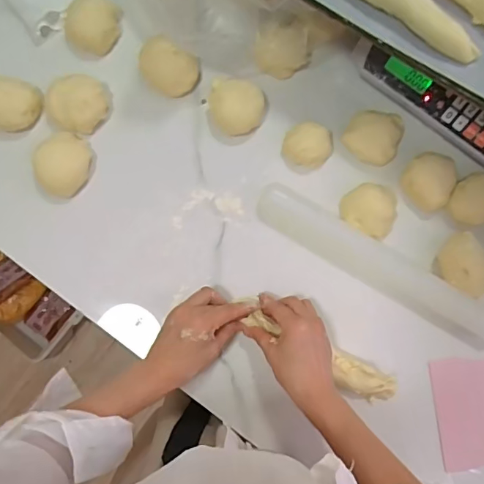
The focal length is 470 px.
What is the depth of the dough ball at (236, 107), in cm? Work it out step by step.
Edges: (206, 104), (266, 104)
Real size ≈ 7.1 cm
Apparent size = 266 - 206 = 60 px
Distance = focal length * real size / apparent size = 470 * 7.1 / 60 = 55.6 cm
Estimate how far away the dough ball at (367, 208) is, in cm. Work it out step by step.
Edges: (342, 197), (394, 223)
Real size ≈ 6.9 cm
Apparent size = sqrt((394 - 342)^2 + (223 - 197)^2) = 58 px
Distance = focal length * real size / apparent size = 470 * 6.9 / 58 = 55.9 cm
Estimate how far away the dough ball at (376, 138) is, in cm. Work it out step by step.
Edges: (340, 138), (402, 138)
Real size ≈ 7.3 cm
Apparent size = 402 - 340 = 62 px
Distance = focal length * real size / apparent size = 470 * 7.3 / 62 = 55.3 cm
